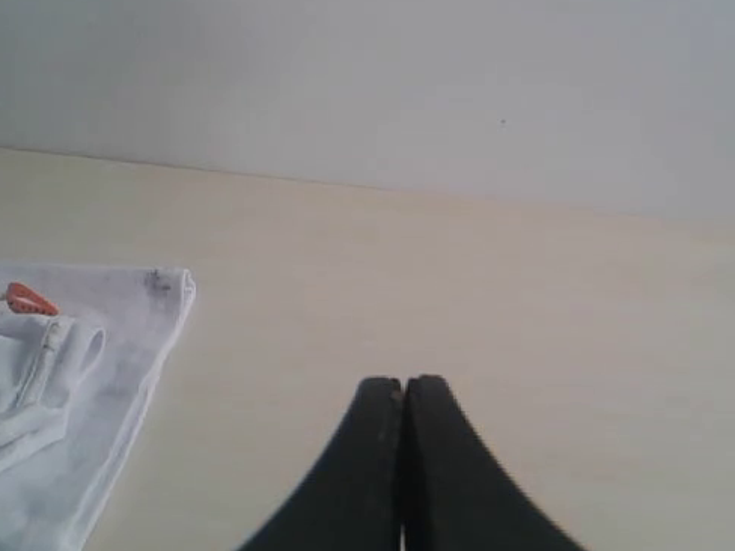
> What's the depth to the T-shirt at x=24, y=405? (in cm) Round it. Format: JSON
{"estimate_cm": 40}
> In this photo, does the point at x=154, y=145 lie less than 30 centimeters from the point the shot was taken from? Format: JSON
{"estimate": false}
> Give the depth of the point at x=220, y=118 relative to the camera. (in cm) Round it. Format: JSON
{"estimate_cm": 63}
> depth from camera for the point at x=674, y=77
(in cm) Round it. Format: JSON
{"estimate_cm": 57}
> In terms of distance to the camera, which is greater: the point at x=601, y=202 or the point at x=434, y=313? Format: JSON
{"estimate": "point at x=601, y=202"}
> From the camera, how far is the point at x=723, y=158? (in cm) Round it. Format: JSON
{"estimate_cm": 61}
